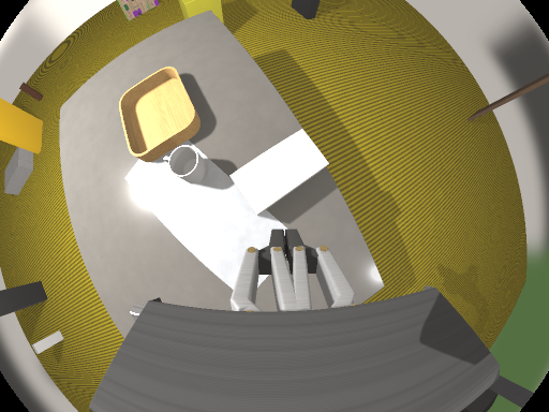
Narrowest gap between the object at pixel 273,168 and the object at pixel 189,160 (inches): 3.2 inches
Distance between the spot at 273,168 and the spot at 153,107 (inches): 19.0 inches
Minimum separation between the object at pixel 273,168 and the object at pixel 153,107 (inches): 7.7 inches
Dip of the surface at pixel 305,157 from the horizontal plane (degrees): 0°
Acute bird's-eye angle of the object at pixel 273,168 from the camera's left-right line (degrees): 36°
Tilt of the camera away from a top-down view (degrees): 6°
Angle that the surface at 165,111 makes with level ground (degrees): 0°
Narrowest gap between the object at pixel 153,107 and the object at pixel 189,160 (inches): 1.9 inches
